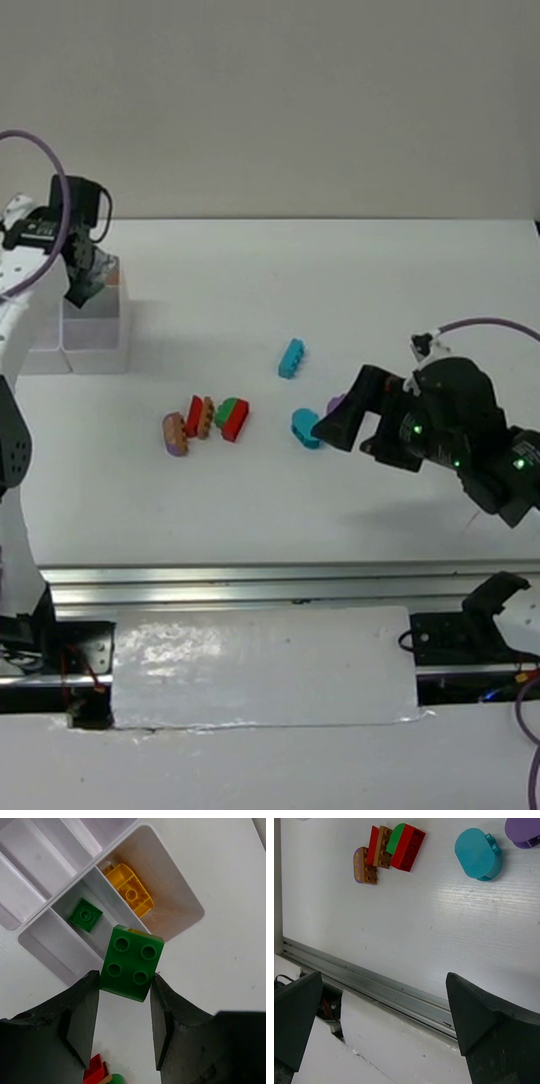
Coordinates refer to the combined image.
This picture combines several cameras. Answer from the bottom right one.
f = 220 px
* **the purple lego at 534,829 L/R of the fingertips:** right
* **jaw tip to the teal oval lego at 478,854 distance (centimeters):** 20.4
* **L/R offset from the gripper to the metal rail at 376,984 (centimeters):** 2.8 to the left
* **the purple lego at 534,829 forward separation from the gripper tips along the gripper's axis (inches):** 6.1
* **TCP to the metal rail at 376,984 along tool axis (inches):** 6.1
